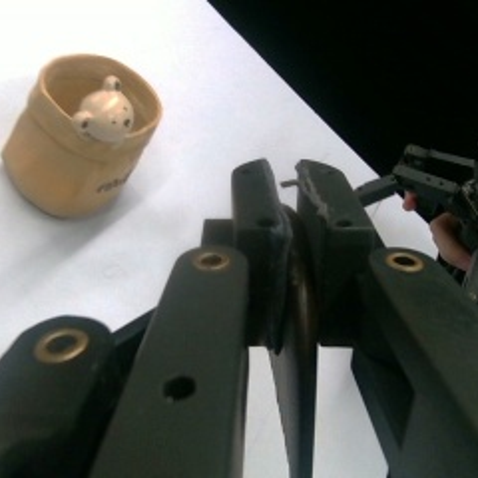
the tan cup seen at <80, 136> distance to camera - 0.235 m.
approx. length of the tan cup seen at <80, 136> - 0.108 m.
